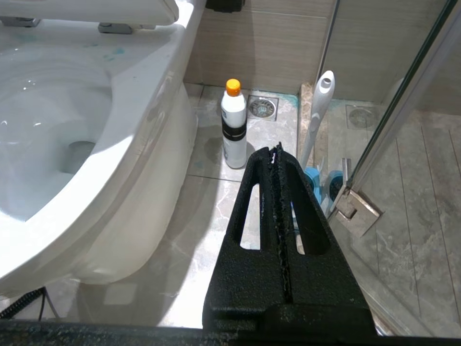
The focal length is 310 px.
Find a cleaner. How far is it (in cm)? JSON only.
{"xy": [234, 125], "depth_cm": 74.7}
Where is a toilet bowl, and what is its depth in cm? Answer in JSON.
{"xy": [125, 110], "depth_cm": 46.5}
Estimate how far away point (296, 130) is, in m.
0.979
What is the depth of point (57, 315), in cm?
69.7
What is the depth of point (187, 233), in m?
0.795
